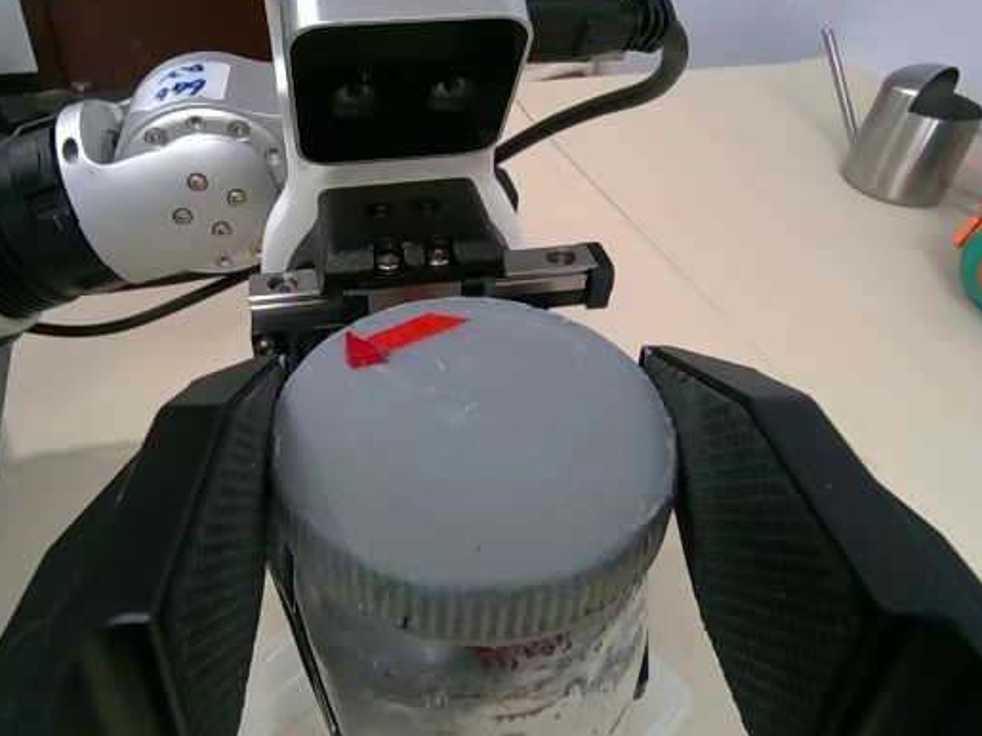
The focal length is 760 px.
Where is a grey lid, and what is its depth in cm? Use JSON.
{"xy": [477, 483], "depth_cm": 8.1}
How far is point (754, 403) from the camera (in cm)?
7.8
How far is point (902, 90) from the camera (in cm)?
55.8
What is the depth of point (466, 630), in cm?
7.3
